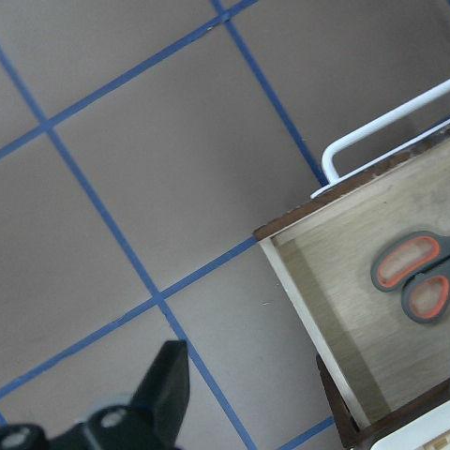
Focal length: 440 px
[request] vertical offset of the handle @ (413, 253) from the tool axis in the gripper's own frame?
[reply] Go 0.038 meters down.
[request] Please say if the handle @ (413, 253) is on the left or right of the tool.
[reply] That's right.
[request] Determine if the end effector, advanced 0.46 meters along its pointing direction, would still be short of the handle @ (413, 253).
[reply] No.
